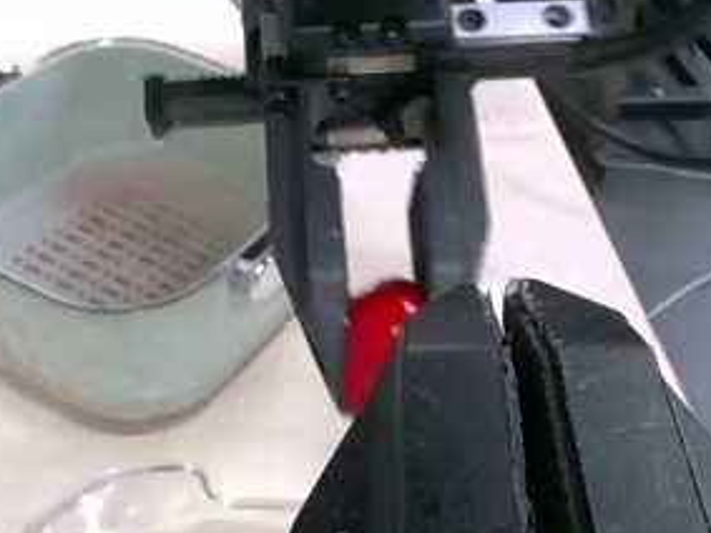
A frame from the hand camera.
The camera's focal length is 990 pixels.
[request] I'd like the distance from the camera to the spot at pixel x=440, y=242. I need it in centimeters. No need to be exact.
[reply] 21 centimetres
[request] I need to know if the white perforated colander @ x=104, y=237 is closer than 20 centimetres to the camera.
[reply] No
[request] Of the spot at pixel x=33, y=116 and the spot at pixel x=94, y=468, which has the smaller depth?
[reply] The spot at pixel x=94, y=468
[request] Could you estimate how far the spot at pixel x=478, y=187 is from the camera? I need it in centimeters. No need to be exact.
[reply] 21 centimetres
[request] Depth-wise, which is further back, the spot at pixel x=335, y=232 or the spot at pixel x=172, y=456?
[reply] The spot at pixel x=172, y=456
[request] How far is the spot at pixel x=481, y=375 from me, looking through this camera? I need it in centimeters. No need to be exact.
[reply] 7 centimetres
